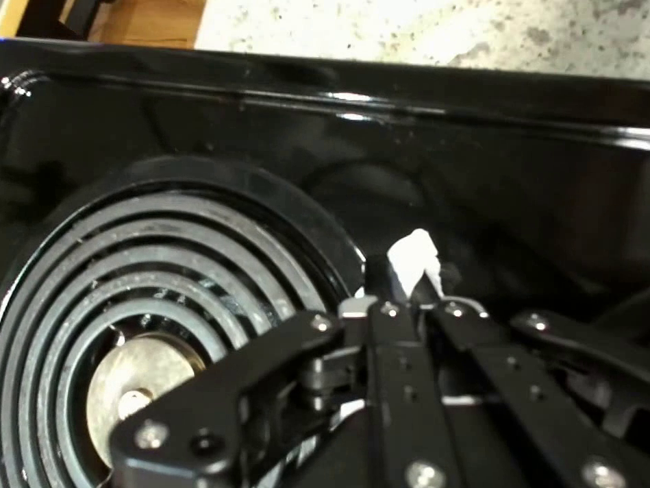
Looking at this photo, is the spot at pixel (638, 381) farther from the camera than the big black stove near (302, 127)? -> no
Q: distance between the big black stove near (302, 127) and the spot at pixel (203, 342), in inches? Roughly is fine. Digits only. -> 4
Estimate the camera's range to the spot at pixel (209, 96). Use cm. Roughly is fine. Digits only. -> 24
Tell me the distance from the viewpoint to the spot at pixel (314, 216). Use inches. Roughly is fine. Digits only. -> 8
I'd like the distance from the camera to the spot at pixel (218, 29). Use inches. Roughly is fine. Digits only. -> 12
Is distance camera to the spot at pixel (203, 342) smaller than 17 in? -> yes
